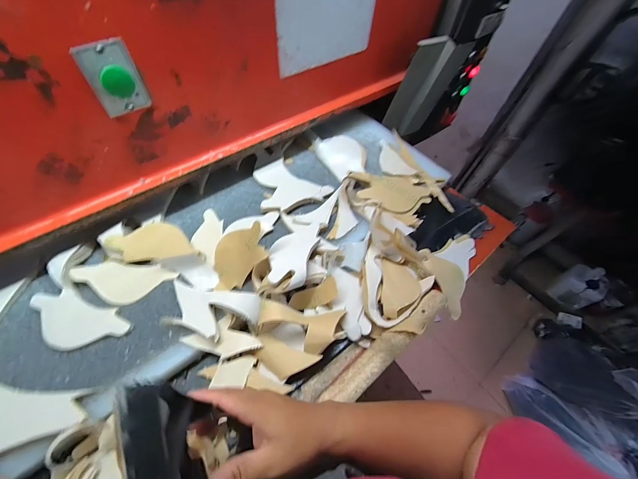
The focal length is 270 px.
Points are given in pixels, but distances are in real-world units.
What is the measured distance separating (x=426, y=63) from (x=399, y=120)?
6.68 inches

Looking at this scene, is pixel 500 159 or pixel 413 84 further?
pixel 500 159

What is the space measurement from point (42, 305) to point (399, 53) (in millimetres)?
917

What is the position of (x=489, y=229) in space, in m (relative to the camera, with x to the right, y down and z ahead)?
(0.392, -0.023, 0.628)

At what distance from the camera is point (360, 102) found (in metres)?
0.702

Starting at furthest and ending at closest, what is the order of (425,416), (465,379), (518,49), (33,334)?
(465,379), (518,49), (33,334), (425,416)

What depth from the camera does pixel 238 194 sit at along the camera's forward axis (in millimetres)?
622

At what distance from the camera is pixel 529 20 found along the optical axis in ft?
3.735

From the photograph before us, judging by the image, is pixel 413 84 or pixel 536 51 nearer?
pixel 413 84

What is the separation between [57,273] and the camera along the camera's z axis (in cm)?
46.4

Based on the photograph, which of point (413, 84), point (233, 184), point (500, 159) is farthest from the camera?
point (500, 159)

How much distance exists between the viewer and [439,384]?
4.808 ft

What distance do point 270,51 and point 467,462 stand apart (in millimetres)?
655

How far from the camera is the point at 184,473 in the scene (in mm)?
234

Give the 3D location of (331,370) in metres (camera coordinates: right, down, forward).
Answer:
(0.021, 0.217, 0.453)

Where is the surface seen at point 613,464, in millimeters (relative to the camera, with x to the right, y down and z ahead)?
(1063, 812, 986)

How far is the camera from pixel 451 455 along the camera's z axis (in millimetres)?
287

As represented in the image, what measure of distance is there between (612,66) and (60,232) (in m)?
1.825

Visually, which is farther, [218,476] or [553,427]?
[553,427]

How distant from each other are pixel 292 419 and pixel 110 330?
1.169 feet

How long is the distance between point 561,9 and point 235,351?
160.3 centimetres

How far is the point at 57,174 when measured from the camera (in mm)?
414

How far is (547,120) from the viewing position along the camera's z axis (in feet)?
4.558
